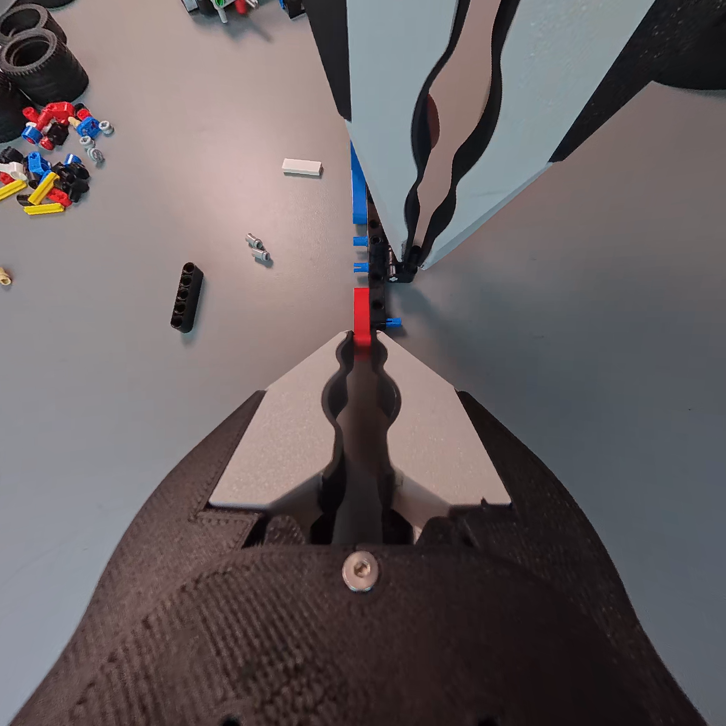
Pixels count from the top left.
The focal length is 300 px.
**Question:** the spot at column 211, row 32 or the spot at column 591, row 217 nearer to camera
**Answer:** the spot at column 591, row 217

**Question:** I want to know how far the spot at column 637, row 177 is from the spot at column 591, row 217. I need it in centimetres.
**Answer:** approx. 3.9 cm

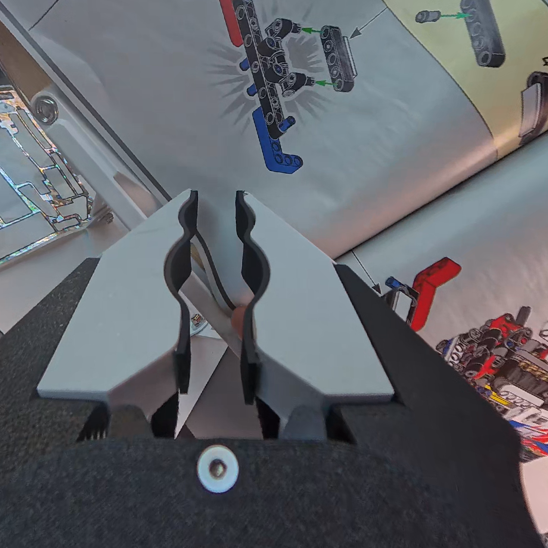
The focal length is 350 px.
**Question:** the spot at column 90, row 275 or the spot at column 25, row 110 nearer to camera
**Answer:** the spot at column 90, row 275

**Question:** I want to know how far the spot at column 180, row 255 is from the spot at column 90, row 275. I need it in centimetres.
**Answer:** approx. 2.5 cm

